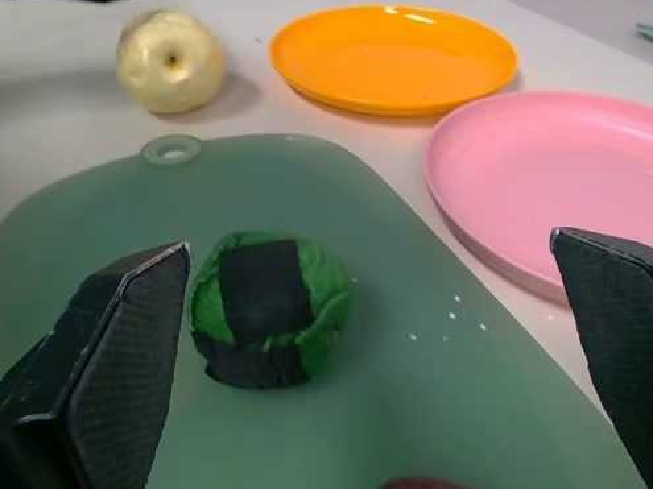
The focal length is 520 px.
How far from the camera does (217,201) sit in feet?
0.946

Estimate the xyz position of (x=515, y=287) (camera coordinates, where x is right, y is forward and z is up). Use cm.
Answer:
(8.8, 24.5, -2.0)

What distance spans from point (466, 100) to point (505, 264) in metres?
0.155

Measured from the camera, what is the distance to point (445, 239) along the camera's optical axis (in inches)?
10.62

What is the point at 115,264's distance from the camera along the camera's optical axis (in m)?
0.082

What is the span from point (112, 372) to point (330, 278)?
120 mm

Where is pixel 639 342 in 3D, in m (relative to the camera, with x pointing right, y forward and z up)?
(0.045, 0.076, -0.014)

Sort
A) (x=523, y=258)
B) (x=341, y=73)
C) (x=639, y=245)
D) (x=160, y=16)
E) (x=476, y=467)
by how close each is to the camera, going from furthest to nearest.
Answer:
(x=341, y=73) → (x=160, y=16) → (x=523, y=258) → (x=476, y=467) → (x=639, y=245)

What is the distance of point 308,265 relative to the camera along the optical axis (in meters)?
0.181

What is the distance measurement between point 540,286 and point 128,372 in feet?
0.683

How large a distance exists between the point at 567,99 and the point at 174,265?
0.337 meters

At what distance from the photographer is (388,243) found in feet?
0.868

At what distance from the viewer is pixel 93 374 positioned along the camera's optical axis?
0.200 ft

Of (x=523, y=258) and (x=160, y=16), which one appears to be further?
(x=160, y=16)

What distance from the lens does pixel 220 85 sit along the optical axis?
401mm

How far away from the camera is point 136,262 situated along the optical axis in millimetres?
81

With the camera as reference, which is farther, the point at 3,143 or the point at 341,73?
the point at 341,73

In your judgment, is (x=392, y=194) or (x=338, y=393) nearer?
(x=338, y=393)

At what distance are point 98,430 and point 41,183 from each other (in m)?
0.283

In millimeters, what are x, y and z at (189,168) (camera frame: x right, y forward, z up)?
(-83, 313, 46)

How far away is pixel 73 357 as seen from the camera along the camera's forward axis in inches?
2.41

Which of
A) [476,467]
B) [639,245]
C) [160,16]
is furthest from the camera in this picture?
[160,16]

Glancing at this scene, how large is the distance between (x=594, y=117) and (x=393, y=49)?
183 mm
